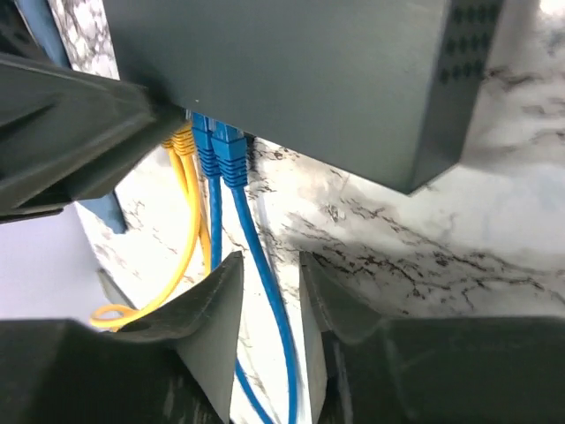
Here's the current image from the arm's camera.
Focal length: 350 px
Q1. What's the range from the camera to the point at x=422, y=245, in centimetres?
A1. 10.5 cm

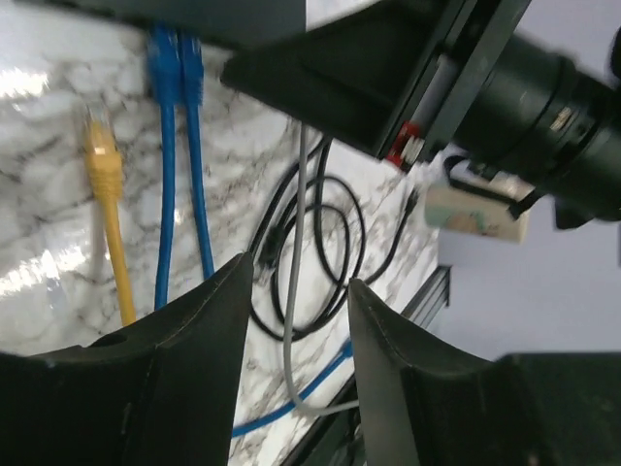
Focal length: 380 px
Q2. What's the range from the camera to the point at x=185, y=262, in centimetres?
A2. 22.5 cm

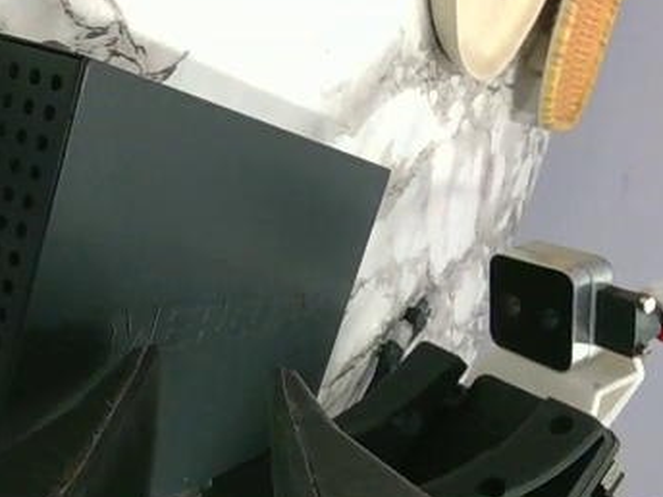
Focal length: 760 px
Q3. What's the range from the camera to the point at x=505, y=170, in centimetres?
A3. 58.0 cm

